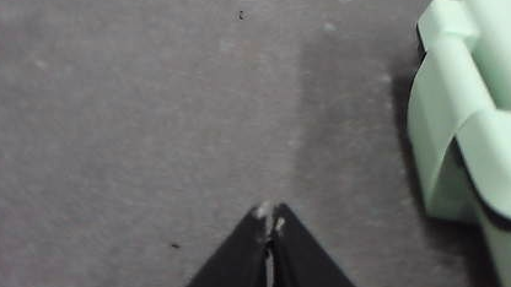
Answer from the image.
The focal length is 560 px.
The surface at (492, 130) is 7.7 centimetres above the table.
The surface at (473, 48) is 7.2 centimetres above the table.
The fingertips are 11.2 centimetres off the table.
